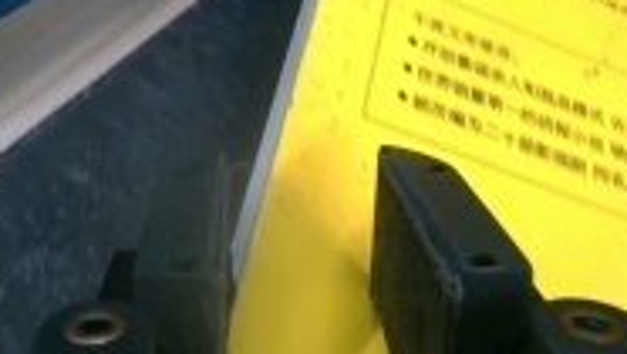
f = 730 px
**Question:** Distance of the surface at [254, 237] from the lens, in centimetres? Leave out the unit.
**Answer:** 9.3

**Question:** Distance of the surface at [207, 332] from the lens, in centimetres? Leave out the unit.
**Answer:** 7.2

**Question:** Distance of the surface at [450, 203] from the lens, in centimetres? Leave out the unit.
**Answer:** 8.5

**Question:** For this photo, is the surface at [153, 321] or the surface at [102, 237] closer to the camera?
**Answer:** surface at [153, 321]

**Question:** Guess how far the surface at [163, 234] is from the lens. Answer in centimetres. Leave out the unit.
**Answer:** 7.8

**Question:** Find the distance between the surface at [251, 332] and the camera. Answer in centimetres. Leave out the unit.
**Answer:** 8.8

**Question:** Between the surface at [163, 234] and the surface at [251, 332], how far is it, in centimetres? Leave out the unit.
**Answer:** 1.8

